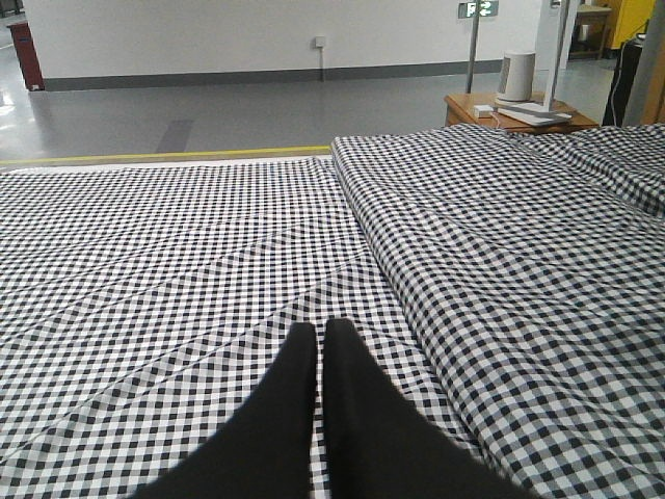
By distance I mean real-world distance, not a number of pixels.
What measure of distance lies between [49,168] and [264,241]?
31.74 inches

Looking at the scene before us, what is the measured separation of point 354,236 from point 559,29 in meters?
1.125

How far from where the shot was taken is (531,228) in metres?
0.914

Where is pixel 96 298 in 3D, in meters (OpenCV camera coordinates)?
(-0.400, 0.124, 0.903)

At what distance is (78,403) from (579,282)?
28.34 inches

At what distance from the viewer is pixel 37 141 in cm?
347.3

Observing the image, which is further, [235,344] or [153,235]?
[153,235]

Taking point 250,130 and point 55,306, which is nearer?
point 55,306

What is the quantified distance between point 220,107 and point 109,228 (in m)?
3.050

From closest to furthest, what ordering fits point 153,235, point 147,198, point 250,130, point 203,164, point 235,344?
point 235,344 < point 153,235 < point 147,198 < point 203,164 < point 250,130

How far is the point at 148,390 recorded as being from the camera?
2.309 feet

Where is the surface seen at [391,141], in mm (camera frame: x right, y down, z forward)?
(184, -234, 1383)

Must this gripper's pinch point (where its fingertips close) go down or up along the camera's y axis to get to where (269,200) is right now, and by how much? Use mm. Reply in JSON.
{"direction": "up", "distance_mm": 100}

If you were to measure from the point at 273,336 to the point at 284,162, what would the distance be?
30.60 inches

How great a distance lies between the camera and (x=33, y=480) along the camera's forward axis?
0.587m

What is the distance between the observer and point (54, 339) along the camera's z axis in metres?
0.808

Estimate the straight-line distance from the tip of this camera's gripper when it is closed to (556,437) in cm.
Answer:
50.5

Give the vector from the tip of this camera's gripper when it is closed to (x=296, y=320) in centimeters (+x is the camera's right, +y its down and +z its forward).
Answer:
(-4.4, 12.0, 71.2)

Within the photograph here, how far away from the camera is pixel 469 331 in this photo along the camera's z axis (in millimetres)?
677

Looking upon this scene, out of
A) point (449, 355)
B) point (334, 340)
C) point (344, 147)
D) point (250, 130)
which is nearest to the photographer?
point (334, 340)

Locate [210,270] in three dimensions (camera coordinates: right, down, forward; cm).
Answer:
(-21.6, 8.1, 97.6)

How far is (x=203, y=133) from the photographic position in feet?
11.351

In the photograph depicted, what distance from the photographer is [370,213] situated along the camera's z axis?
1.052 meters

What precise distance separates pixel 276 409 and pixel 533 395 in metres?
0.573

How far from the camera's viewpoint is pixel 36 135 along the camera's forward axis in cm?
359.3

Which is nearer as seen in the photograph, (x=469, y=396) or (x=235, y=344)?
(x=469, y=396)

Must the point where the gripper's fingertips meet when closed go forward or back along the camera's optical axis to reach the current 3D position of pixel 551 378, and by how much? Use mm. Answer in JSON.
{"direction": "forward", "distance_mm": 474}
